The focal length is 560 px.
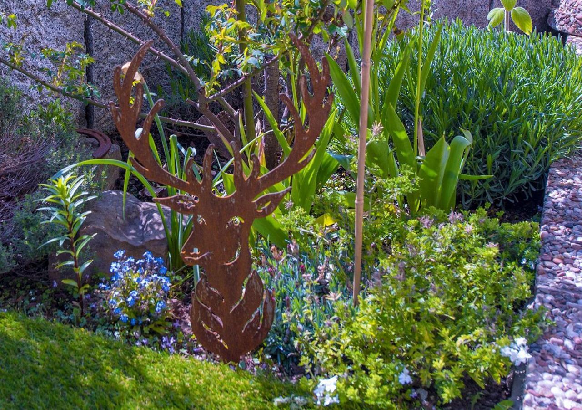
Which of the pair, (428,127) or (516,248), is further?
(428,127)

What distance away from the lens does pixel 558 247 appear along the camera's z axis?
2.66 meters

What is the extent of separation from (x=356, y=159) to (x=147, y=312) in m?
1.14

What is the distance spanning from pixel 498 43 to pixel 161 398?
3.88 m

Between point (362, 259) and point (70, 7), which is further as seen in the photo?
point (70, 7)

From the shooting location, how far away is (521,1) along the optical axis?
8.09 meters

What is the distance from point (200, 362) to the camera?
2.20 meters

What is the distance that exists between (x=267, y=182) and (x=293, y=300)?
0.57 meters

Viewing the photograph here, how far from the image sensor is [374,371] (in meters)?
1.84

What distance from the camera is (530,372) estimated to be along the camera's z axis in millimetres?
1885

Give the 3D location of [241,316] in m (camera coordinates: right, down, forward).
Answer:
(-0.19, 0.42, 2.12)

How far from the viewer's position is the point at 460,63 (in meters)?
3.73

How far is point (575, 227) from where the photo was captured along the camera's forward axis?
2844 millimetres

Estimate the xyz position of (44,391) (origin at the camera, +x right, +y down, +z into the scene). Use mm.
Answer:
(-857, 647, 1949)

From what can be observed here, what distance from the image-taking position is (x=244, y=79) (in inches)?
127

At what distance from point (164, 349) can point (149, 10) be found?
1948 millimetres

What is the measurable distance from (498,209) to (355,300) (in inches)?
62.0

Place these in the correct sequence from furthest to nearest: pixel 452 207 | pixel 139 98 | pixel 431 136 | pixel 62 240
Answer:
pixel 431 136 → pixel 452 207 → pixel 62 240 → pixel 139 98

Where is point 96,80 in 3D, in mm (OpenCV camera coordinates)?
(-1441, -916, 4148)

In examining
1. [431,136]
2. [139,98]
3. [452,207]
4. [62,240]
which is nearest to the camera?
[139,98]

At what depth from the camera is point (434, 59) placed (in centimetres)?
376

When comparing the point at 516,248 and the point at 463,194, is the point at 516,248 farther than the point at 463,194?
No

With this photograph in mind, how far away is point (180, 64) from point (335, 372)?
2.80 m
